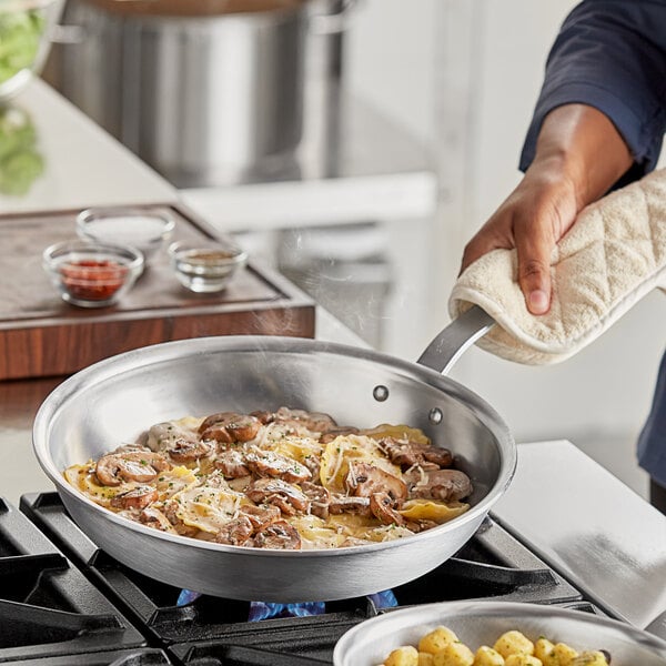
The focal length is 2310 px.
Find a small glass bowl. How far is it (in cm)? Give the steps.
Location: (92, 271)
Opposite edges: (44, 269), (140, 273)
Apparent span = √((140 - 44)² + (273 - 269)²) = 96 px
Actual span ≈ 7.5 cm
Depth = focal length × actual span / apparent span = 2310 × 7.5 / 96 = 180.5 cm
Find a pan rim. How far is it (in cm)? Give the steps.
Location: (272, 345)
Opposite edges: (39, 412), (515, 448)
Apparent span = √((515 - 39)² + (448 - 412)²) = 477 px
Actual span ≈ 29.8 cm
Depth = focal length × actual span / apparent span = 2310 × 29.8 / 477 = 144.3 cm
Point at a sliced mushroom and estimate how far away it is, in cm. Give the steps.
Location: (130, 467)
Opposite edges: (94, 471), (169, 463)
Apparent span = √((169 - 94)² + (471 - 463)²) = 75 px
Actual span ≈ 4.5 cm
Depth = focal length × actual span / apparent span = 2310 × 4.5 / 75 = 138.6 cm
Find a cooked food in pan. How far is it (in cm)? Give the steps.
Location: (278, 481)
Opposite edges: (64, 474), (471, 487)
Apparent span = √((471 - 64)² + (487 - 474)²) = 407 px
Actual span ≈ 24.6 cm
Depth = focal length × actual span / apparent span = 2310 × 24.6 / 407 = 139.6 cm
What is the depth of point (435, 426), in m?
1.476
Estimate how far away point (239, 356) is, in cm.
150.8
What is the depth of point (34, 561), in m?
1.379
